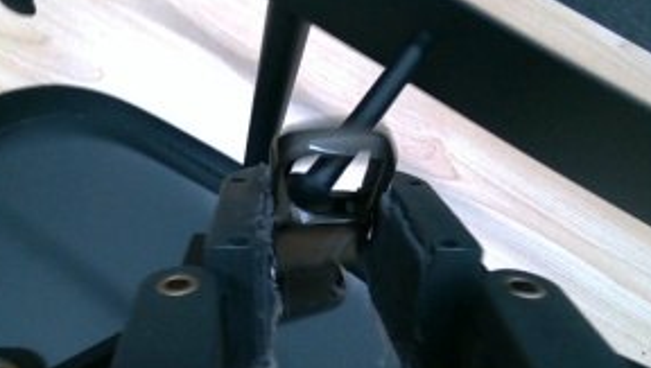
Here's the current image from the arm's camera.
Pixel [484, 220] lies at roughly 0.304 m from the camera.
From the lens, pixel [401, 163] is about 0.306 m away.
Pixel [152, 116] is at a depth of 0.257 m.
Of pixel [548, 217] and pixel [331, 14], the more distant from the viewpoint is pixel [548, 217].
The Euclidean distance from pixel [66, 172] to pixel [401, 163] measures 0.192 m.
Of the two, pixel [209, 48] and pixel [66, 172], the farther is pixel [209, 48].
